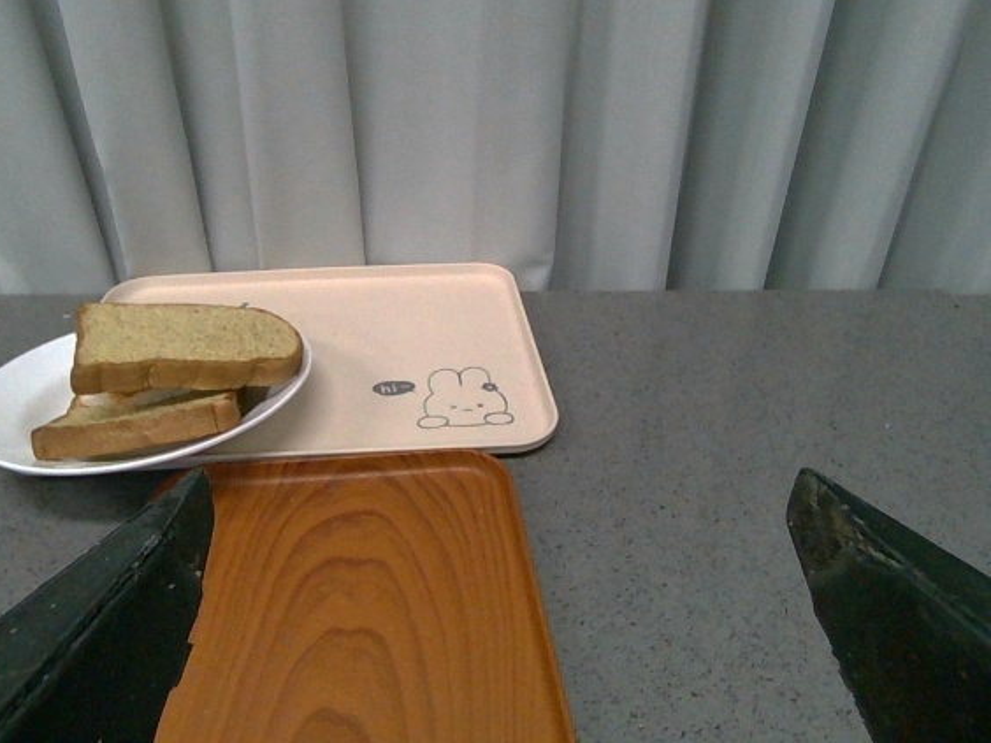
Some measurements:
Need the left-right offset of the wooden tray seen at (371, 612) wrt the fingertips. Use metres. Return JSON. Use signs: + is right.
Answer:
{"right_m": -0.039}
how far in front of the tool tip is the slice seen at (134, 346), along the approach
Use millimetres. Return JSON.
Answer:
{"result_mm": 296}
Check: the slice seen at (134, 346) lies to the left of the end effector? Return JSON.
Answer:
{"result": true}
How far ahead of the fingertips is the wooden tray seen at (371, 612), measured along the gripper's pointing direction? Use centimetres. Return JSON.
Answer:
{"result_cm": 16.5}
